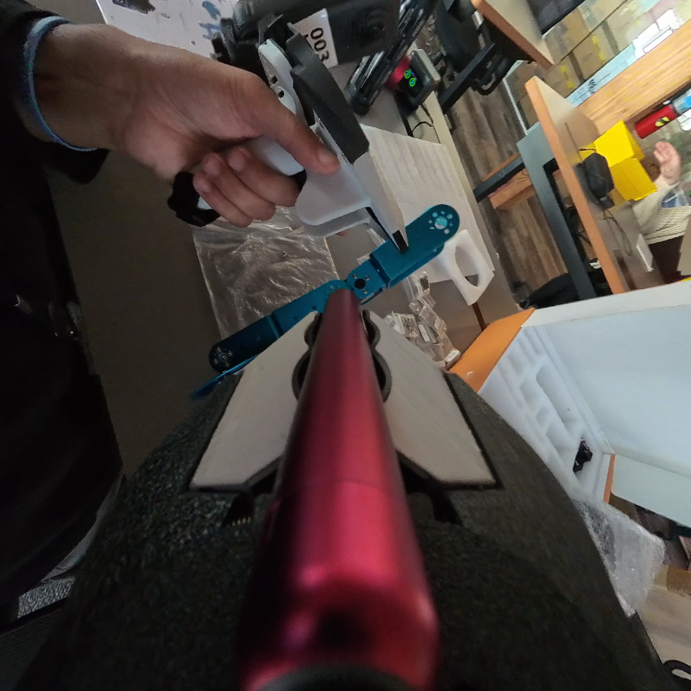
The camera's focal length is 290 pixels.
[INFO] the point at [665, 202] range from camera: 1340 millimeters
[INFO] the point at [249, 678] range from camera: 37 millimeters
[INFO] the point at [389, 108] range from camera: 591 millimeters
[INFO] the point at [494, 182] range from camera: 1515 millimeters
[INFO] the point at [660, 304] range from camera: 305 millimeters
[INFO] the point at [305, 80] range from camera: 164 millimeters
